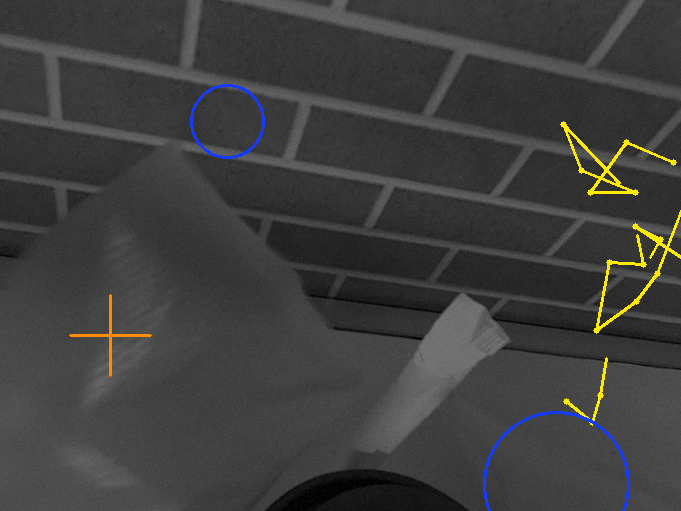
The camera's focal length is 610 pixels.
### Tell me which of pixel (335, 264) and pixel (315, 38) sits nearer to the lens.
That's pixel (315, 38).

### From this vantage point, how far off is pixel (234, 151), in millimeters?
Close to 333 millimetres.

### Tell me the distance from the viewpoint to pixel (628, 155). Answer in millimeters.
Its depth is about 366 millimetres.

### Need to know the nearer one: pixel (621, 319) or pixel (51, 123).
Pixel (51, 123) is closest.

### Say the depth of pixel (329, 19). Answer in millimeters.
Depth: 287 millimetres.

